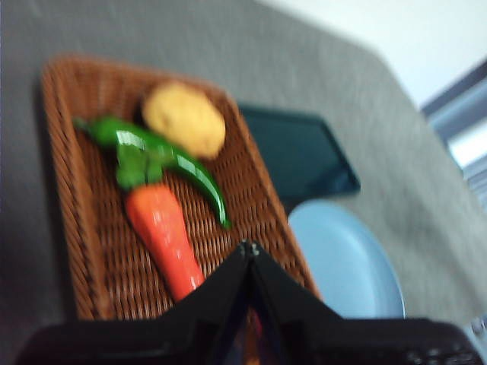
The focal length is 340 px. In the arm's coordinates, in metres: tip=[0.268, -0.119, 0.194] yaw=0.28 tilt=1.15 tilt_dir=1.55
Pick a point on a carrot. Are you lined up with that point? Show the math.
Carrot: at (153, 208)
Where the gripper would land if it went straight down: (109, 359)
Error right in the picture ≈ -0.006 m (measured in the arm's xy plane; from this camera angle, the point appears right of the landing spot)
Error up in the picture ≈ 0.104 m
Picture right, in the arm's axes = (cos(yaw), sin(yaw)) = (cos(0.28), sin(0.28)) = (0.961, 0.276)
Picture up, in the arm's axes = (-sin(yaw), cos(yaw)) = (-0.276, 0.961)
Move = error right · picture right + error up · picture up = -0.006 · (0.961, 0.276) + 0.104 · (-0.276, 0.961) = (-0.034, 0.098) m
Goal = tip + move = (0.268, -0.119) + (-0.034, 0.098) = (0.234, -0.021) m
Length of the move = √((-0.034)² + 0.098²) = 0.104 m
Lined up (within 0.02 m)? 0.104 ≥ 0.02, so no
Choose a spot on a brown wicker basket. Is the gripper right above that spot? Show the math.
Brown wicker basket: at (119, 284)
Where the gripper would land if it went straight down: (109, 359)
Error right in the picture ≈ -0.009 m (measured in the arm's xy plane; from this camera angle, the point appears right of the landing spot)
Error up in the picture ≈ 0.052 m
Picture right, in the arm's axes = (cos(yaw), sin(yaw)) = (cos(0.28), sin(0.28)) = (0.961, 0.276)
Picture up, in the arm's axes = (-sin(yaw), cos(yaw)) = (-0.276, 0.961)
Move = error right · picture right + error up · picture up = -0.009 · (0.961, 0.276) + 0.052 · (-0.276, 0.961) = (-0.023, 0.047) m
Goal = tip + move = (0.268, -0.119) + (-0.023, 0.047) = (0.245, -0.072) m
Length of the move = √((-0.023)² + 0.047²) = 0.052 m
Lined up (within 0.02 m)? 0.052 ≥ 0.02, so no
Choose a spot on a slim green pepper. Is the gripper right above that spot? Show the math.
Slim green pepper: at (144, 152)
Where the gripper would land if it went straight down: (109, 359)
Error right in the picture ≈ -0.022 m (measured in the arm's xy plane; from this camera angle, the point appears right of the landing spot)
Error up in the picture ≈ 0.171 m
Picture right, in the arm's axes = (cos(yaw), sin(yaw)) = (cos(0.28), sin(0.28)) = (0.961, 0.276)
Picture up, in the arm's axes = (-sin(yaw), cos(yaw)) = (-0.276, 0.961)
Move = error right · picture right + error up · picture up = -0.022 · (0.961, 0.276) + 0.171 · (-0.276, 0.961) = (-0.068, 0.158) m
Goal = tip + move = (0.268, -0.119) + (-0.068, 0.158) = (0.200, 0.039) m
Length of the move = √((-0.068)² + 0.158²) = 0.172 m
Lined up (within 0.02 m)? 0.172 ≥ 0.02, so no
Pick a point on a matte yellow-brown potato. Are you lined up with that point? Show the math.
Matte yellow-brown potato: at (178, 112)
Where the gripper would land if it went straight down: (109, 359)
Error right in the picture ≈ -0.006 m (measured in the arm's xy plane; from this camera angle, the point appears right of the landing spot)
Error up in the picture ≈ 0.206 m
Picture right, in the arm's axes = (cos(yaw), sin(yaw)) = (cos(0.28), sin(0.28)) = (0.961, 0.276)
Picture up, in the arm's axes = (-sin(yaw), cos(yaw)) = (-0.276, 0.961)
Move = error right · picture right + error up · picture up = -0.006 · (0.961, 0.276) + 0.206 · (-0.276, 0.961) = (-0.063, 0.196) m
Goal = tip + move = (0.268, -0.119) + (-0.063, 0.196) = (0.205, 0.077) m
Length of the move = √((-0.063)² + 0.196²) = 0.206 m
Lined up (within 0.02 m)? 0.206 ≥ 0.02, so no
